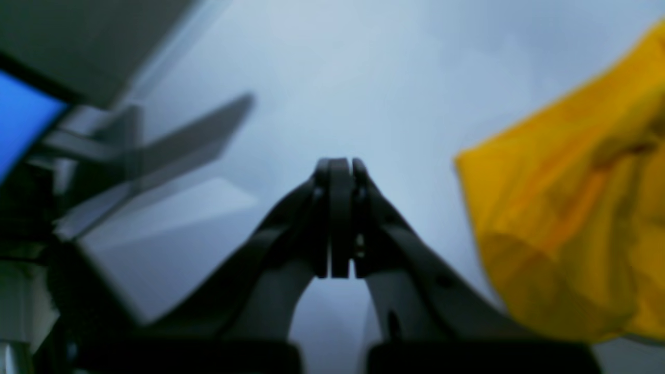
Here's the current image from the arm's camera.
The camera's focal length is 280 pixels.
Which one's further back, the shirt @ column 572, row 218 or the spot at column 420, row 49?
Looks like the spot at column 420, row 49.
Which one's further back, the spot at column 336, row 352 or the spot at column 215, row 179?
Looks like the spot at column 215, row 179.
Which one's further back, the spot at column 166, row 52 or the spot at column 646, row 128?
Looks like the spot at column 166, row 52.
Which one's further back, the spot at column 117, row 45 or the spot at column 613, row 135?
Looks like the spot at column 117, row 45.
